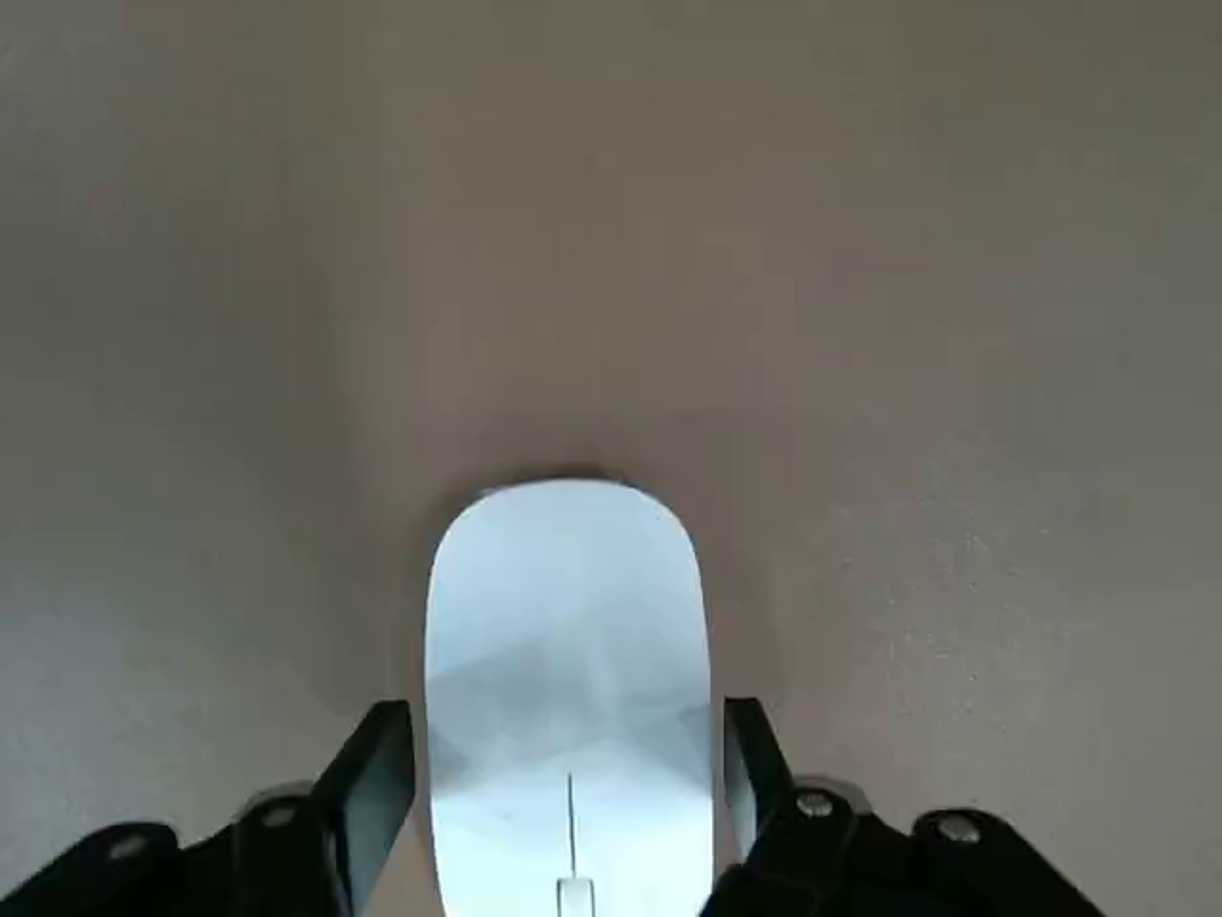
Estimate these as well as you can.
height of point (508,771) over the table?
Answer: 0.8 in
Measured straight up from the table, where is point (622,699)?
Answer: 0.7 in
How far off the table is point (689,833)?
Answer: 0.7 in
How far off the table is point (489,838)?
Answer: 0.7 in
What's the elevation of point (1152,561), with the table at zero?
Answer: 0.0 in
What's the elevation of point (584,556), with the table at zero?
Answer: 0.7 in
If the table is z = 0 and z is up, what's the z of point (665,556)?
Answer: 0.6 in
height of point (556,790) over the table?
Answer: 0.7 in
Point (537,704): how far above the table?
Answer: 0.8 in
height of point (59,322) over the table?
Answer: 0.0 in
